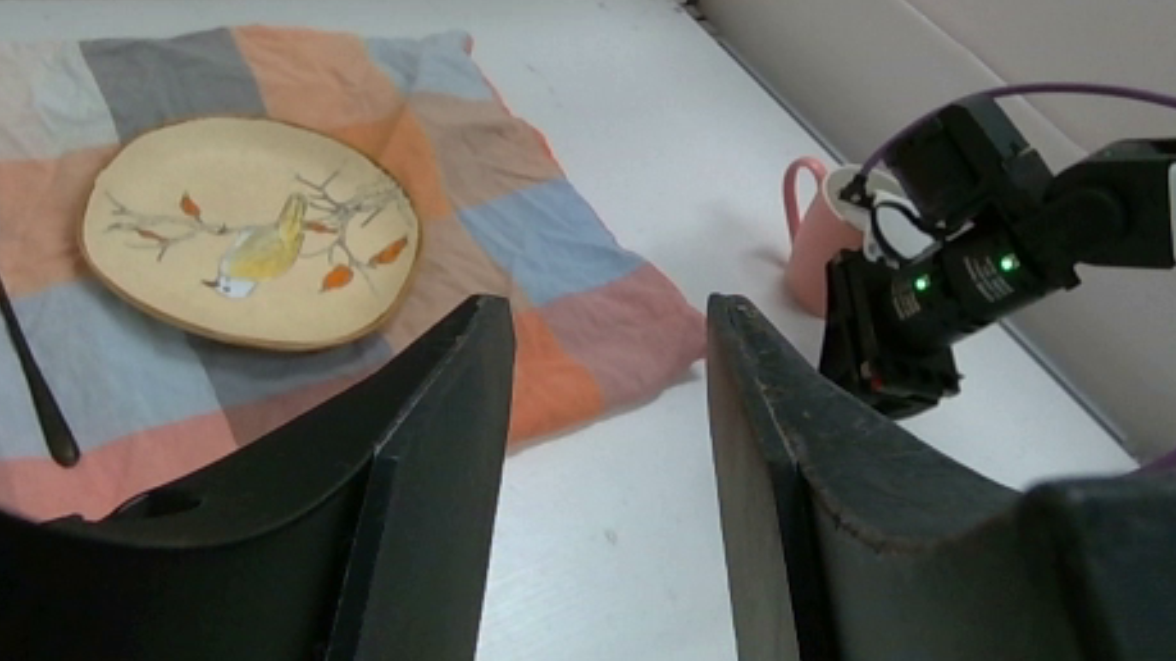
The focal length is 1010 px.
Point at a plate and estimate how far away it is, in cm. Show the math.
Location: (252, 229)
Edge pixels: (94, 191), (412, 271)
Apparent size = sqrt((412 - 94)^2 + (271 - 191)^2) = 328 px
Physical size: about 18.9 cm
Depth = focal length * physical size / apparent size = 1010 * 18.9 / 328 = 58.2 cm
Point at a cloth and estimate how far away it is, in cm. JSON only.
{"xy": [155, 395], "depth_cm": 51.0}
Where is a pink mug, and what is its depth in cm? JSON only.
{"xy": [826, 229], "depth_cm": 74.9}
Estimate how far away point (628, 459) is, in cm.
60.9
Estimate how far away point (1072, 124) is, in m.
0.880
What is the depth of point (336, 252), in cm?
62.8
